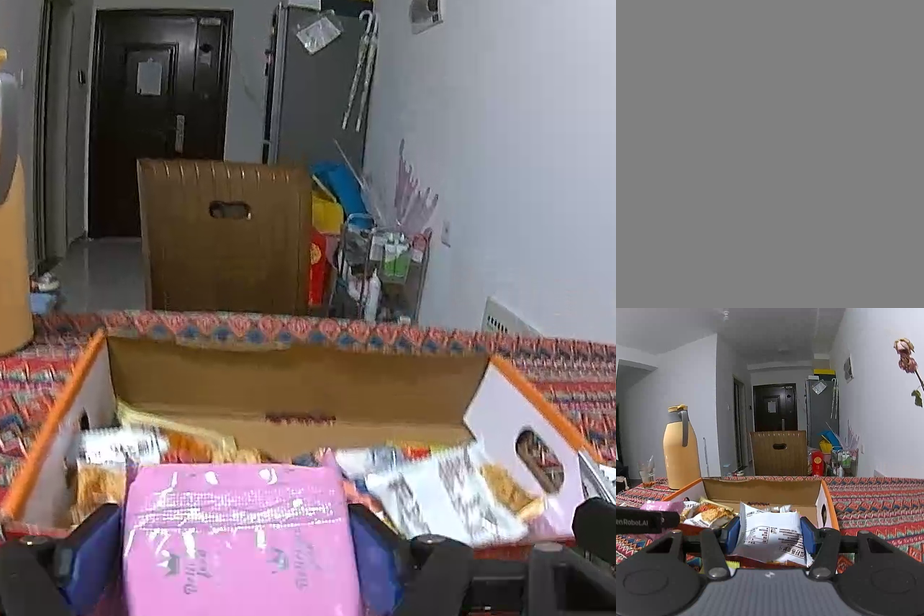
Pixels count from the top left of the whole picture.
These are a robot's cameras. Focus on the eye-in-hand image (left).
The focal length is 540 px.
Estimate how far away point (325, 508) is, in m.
0.14
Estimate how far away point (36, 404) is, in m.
0.42
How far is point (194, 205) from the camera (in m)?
1.08
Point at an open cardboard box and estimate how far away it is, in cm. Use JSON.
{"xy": [294, 378], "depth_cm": 42.0}
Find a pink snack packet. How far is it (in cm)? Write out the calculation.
Position in the image: (240, 561)
Edges: (121, 565), (356, 552)
Size in the image = √((356 − 121)² + (565 − 552)²) = 235 px
Physical size ≈ 5.8 cm
Distance from the camera = focal length × physical size / size in the image = 540 × 5.8 / 235 = 13.3 cm
